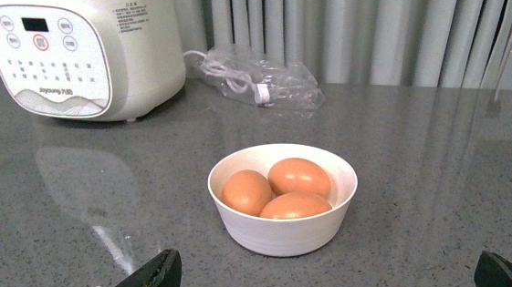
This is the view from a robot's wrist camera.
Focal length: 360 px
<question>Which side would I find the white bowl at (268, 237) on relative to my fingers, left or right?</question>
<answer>Left.</answer>
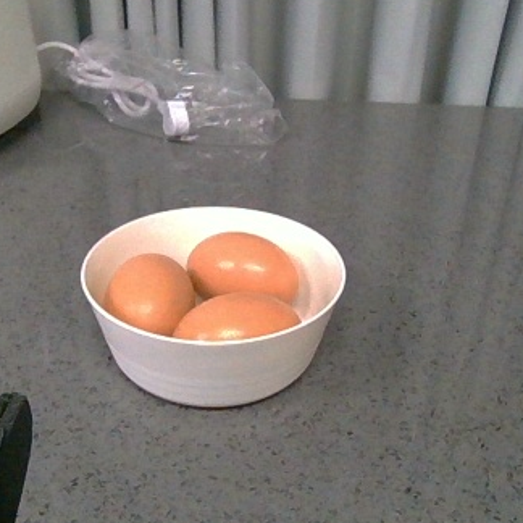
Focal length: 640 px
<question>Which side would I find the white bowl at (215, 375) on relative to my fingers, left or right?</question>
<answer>Left.</answer>
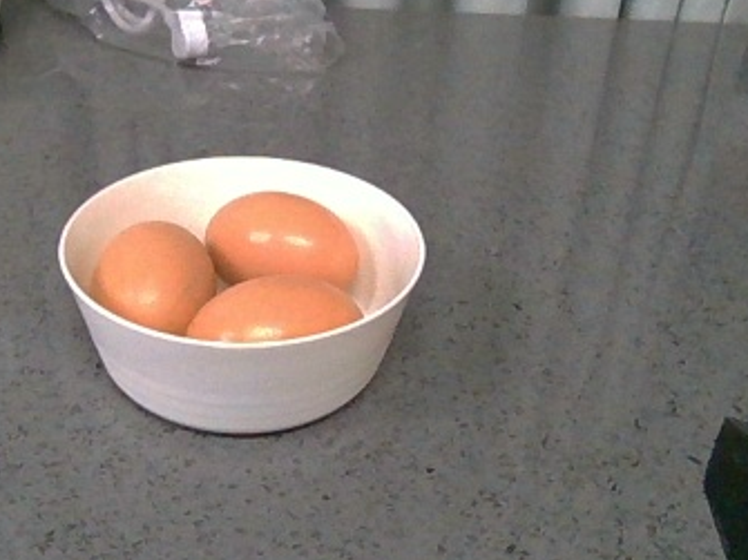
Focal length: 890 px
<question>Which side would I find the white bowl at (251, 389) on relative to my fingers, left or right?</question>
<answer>Left.</answer>
